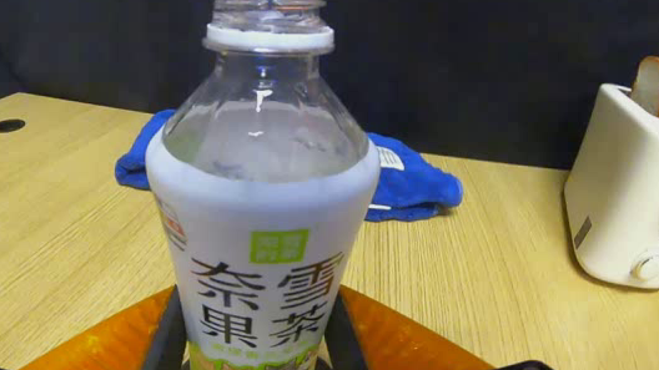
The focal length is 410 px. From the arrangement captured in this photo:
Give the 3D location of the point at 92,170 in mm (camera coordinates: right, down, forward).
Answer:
(-261, -11, 391)

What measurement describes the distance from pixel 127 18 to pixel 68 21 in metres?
0.13

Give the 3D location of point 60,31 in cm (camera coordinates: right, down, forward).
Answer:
(-41.4, -26.2, 47.5)

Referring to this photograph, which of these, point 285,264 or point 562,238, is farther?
point 562,238

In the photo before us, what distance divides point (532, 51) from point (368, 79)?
194 mm

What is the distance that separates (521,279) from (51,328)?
0.35 meters

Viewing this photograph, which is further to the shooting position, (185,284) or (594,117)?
(594,117)

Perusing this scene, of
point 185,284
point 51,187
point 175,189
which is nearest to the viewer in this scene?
point 175,189

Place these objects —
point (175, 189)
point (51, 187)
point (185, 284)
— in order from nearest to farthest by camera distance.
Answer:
point (175, 189) < point (185, 284) < point (51, 187)

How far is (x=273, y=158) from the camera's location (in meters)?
0.08

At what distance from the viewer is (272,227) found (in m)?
0.08

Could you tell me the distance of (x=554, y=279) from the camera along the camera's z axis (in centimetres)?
30.4

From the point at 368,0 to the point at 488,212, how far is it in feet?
0.92

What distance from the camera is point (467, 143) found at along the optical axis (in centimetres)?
47.2

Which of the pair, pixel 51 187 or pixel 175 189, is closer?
pixel 175 189

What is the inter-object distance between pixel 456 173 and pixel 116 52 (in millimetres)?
496

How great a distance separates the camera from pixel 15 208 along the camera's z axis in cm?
30.4

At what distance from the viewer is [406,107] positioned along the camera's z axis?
45.4 cm

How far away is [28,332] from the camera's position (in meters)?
0.19

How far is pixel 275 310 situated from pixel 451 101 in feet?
1.32

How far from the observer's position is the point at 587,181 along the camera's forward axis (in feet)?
1.16

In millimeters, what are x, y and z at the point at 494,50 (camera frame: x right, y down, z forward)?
(187, -155, 388)

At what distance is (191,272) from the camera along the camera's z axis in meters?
0.09
